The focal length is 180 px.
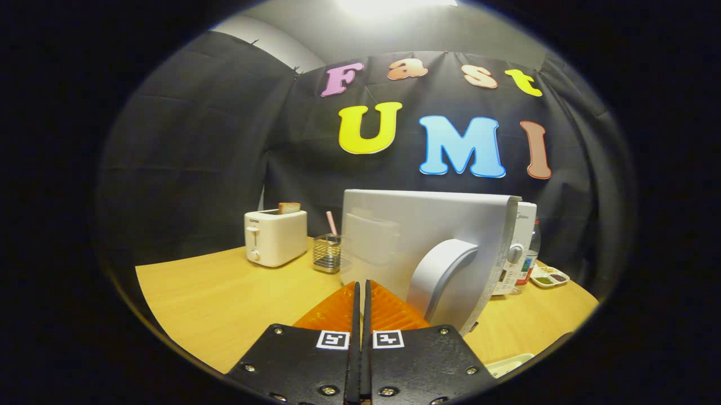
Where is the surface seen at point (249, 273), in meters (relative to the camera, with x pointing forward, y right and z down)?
(0.376, -0.294, 0.187)

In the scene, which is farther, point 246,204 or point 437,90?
point 246,204

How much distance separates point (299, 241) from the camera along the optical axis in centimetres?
55.2

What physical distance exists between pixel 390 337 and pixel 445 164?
68.2 centimetres

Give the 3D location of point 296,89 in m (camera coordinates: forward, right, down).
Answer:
(0.893, -0.454, -0.900)

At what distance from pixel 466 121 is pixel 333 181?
0.641 metres

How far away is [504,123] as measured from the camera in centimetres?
51.4

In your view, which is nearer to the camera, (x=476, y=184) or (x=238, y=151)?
(x=476, y=184)

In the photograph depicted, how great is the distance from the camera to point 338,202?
788mm

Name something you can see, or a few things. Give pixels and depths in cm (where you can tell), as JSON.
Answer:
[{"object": "bench", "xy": [214, 297]}, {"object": "bottle", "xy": [530, 253]}, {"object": "small tray", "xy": [550, 277]}, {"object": "wire holder", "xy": [327, 253]}, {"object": "microwave door", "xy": [416, 236]}, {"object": "toaster", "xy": [275, 236], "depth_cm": 42.5}]

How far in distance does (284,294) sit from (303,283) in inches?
2.56

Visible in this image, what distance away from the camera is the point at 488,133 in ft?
1.800

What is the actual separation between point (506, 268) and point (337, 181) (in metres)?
0.708

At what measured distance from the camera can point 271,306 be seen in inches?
10.24

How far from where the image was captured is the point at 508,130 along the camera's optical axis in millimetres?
512

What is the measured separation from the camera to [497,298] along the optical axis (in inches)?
10.81

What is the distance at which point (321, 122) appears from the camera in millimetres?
815

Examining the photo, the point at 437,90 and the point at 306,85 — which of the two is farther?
the point at 306,85
